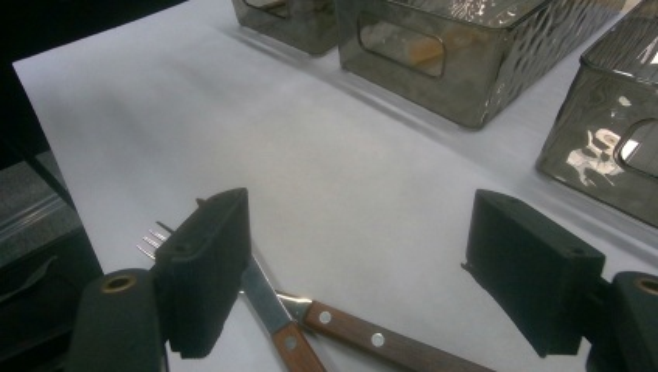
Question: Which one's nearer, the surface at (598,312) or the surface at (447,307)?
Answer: the surface at (598,312)

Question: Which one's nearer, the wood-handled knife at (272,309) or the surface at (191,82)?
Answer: the wood-handled knife at (272,309)

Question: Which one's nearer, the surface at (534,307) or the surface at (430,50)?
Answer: the surface at (534,307)

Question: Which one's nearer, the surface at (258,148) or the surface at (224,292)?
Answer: the surface at (224,292)

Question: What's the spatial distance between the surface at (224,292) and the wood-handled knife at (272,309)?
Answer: 10.1 centimetres

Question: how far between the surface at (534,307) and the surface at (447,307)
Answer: 10.2 centimetres

